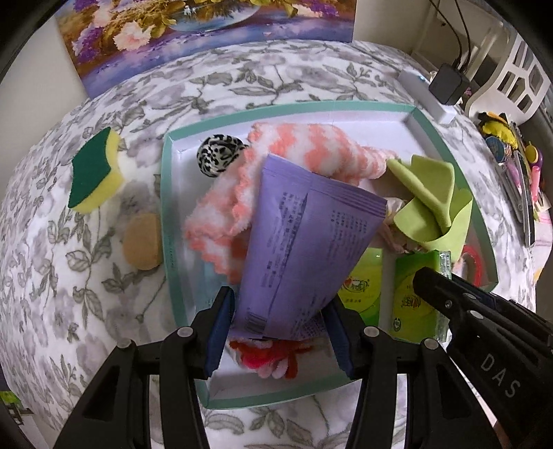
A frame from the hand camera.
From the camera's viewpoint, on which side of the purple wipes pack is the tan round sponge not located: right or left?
Right.
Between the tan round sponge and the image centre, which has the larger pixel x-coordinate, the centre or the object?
The centre.
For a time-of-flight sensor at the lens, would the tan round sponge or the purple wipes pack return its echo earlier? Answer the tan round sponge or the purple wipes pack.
The purple wipes pack.
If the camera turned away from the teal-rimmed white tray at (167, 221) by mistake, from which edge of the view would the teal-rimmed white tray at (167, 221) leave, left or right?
Left.
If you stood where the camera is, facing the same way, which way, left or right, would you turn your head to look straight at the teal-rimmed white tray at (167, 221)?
Left.
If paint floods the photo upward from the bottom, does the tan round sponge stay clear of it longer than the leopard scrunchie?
No.
